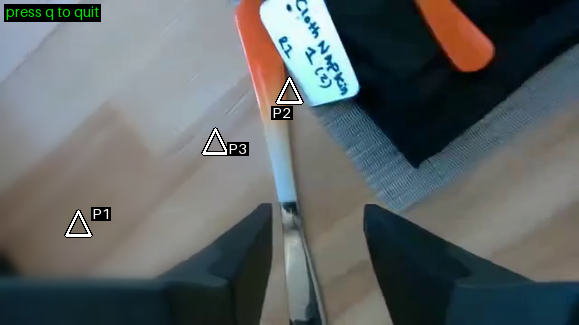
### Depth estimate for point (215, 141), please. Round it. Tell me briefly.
Somewhere near 6 inches.

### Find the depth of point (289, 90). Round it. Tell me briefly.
About 6 inches from the camera.

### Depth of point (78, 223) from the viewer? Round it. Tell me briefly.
About 7 inches.

